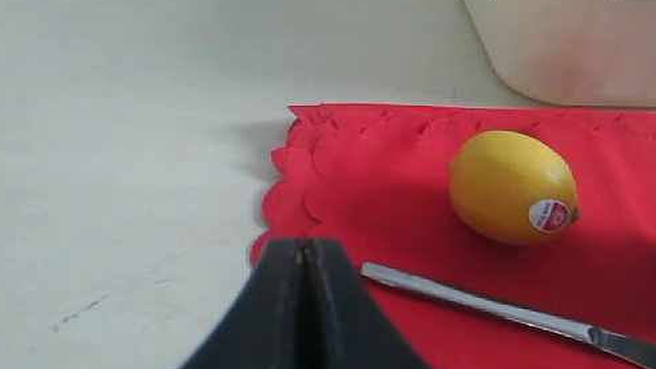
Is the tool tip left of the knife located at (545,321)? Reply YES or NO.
YES
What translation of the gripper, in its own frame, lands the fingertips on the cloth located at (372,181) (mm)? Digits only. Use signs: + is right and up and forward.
41, -107, 256
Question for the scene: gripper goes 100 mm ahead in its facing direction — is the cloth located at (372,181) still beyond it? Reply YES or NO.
YES
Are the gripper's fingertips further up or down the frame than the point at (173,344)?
up
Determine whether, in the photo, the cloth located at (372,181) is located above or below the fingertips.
above
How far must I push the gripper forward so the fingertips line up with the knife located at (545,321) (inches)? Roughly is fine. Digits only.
6
